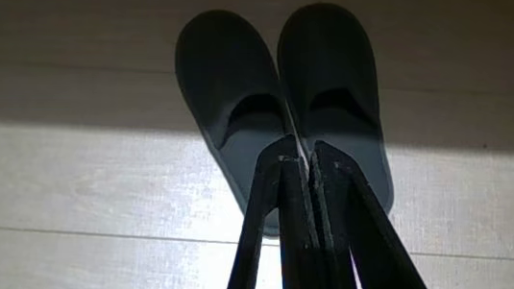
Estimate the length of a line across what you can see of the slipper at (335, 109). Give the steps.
Physical size ≈ 10.2 cm
Edge pixels: (292, 116), (379, 103)
Size in the image = √((379 - 292)² + (116 - 103)²) = 88 px
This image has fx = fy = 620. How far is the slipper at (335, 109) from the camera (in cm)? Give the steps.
Depth = focal length × physical size / size in the image = 620 × 10.2 / 88 = 71.9 cm
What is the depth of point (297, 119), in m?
0.685
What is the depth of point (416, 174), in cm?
70.2
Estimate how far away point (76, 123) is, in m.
0.704
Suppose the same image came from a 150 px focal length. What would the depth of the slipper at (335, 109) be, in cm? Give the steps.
Depth = focal length × physical size / size in the image = 150 × 10.2 / 88 = 17.4 cm
